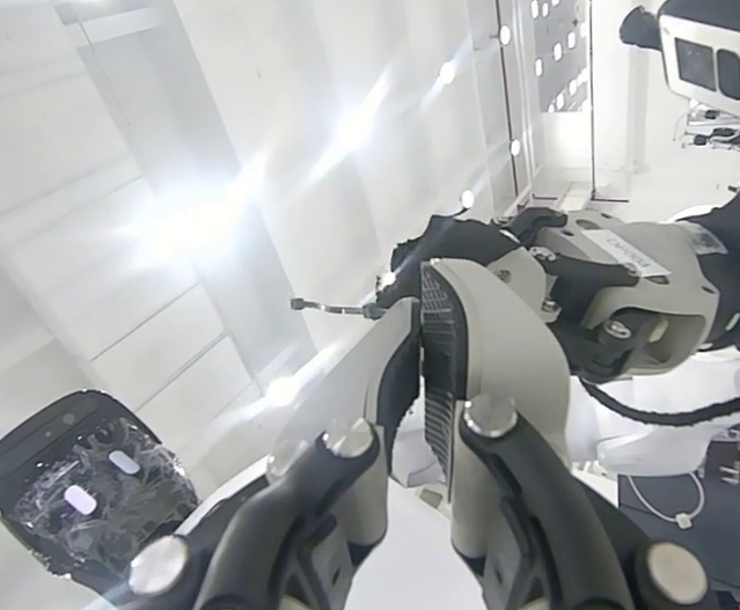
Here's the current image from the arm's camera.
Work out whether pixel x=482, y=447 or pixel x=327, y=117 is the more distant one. Pixel x=327, y=117.
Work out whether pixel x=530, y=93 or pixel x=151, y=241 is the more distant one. Pixel x=530, y=93.
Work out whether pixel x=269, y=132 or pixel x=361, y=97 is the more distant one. Pixel x=361, y=97.
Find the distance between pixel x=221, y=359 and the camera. 13.8 ft.
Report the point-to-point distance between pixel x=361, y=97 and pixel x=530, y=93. 10.6 ft.
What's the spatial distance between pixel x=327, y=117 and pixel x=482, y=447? 15.8 ft.
